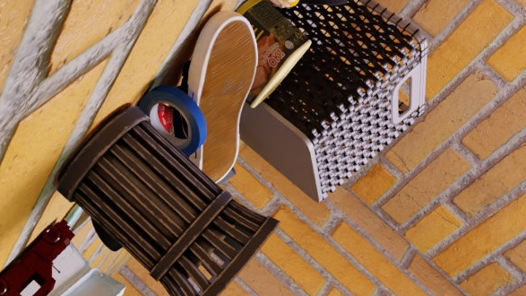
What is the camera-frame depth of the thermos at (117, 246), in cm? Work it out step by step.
Edge pixels: (93, 227), (233, 175)
Physical span parallel to the image plane ≈ 24.9 cm
Span in the image = √((233 − 93)² + (227 − 175)²) = 149 px
Focal length ≈ 820 px
Distance from the camera = focal length × physical span ÷ span in the image = 820 × 24.9 ÷ 149 = 137.0 cm
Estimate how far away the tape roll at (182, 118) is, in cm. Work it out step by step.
Edge pixels: (148, 91), (202, 145)
Physical span parallel to the image plane ≈ 9.6 cm
Span in the image = √((202 − 148)² + (145 − 91)²) = 76 px
Distance from the camera = focal length × physical span ÷ span in the image = 820 × 9.6 ÷ 76 = 103.6 cm
